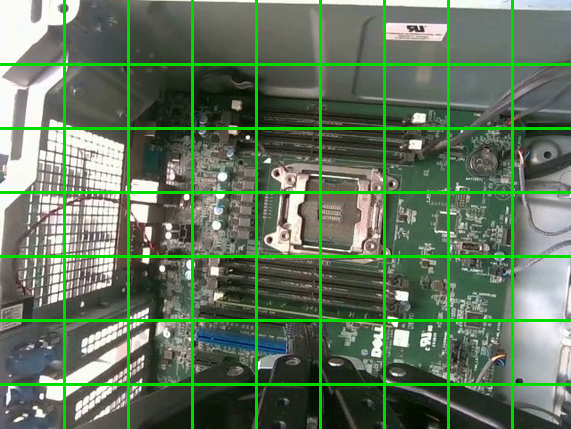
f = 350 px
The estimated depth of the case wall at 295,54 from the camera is two hundred twenty-four millimetres.
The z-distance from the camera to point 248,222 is two hundred ninety-three millimetres.
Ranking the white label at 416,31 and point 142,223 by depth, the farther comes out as point 142,223.
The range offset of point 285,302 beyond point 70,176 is seventy-three millimetres.
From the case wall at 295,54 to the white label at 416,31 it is seventy-six millimetres.
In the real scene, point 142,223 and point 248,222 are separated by ninety millimetres, point to point.
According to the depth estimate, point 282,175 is two hundred ninety-five millimetres from the camera.
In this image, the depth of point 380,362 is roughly two hundred eighty-five millimetres.
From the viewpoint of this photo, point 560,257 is two hundred seventy-eight millimetres away.
